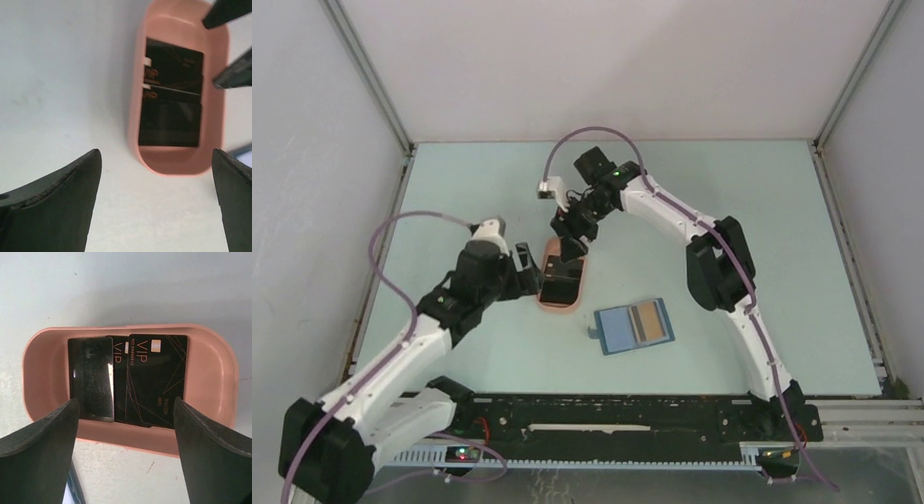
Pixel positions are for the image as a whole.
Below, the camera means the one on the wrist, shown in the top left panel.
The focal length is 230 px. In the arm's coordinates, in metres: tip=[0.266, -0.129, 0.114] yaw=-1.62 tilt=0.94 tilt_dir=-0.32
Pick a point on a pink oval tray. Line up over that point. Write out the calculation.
Pink oval tray: at (176, 164)
Going straight down, the gripper lands at: (124, 144)
Error right in the picture ≈ 0.055 m
Error up in the picture ≈ -0.023 m
Picture right, in the arm's axes = (cos(yaw), sin(yaw)) = (cos(-1.62), sin(-1.62)) = (-0.049, -0.999)
Picture up, in the arm's axes = (-sin(yaw), cos(yaw)) = (0.999, -0.049)
Move = error right × picture right + error up × picture up = 0.055 × (-0.049, -0.999) + (-0.023) × (0.999, -0.049) = (-0.026, -0.054) m
Target = tip + move = (0.266, -0.129) + (-0.026, -0.054) = (0.240, -0.183) m
Length of the move = √((-0.026)² + (-0.054)²) = 0.060 m
Already lined up (within 0.02 m)? 0.060 ≥ 0.02, so no
